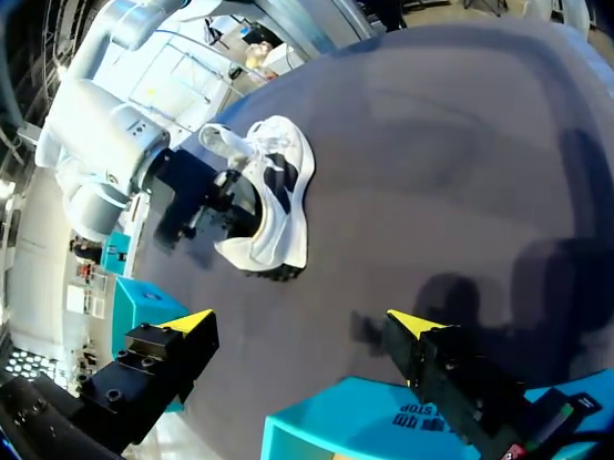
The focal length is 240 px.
**the insole at pixel (226, 143) vs the surface at (339, 119), which is further away
(A) the surface at (339, 119) (B) the insole at pixel (226, 143)**
(A)

**How much distance separates the camera from the surface at (425, 328)?
(A) 0.043 m (B) 0.078 m**
(B)

**Along the viewing direction, how far away is the surface at (180, 205)?
(A) 0.069 m (B) 0.123 m (C) 0.219 m**
(C)

**Estimate how far from the lens the surface at (409, 161) is.
(A) 0.063 m (B) 0.132 m (C) 0.030 m (D) 0.278 m**
(D)

**In this picture, how far from the camera is the surface at (412, 408)?
(A) 0.250 m (B) 0.147 m**
(B)

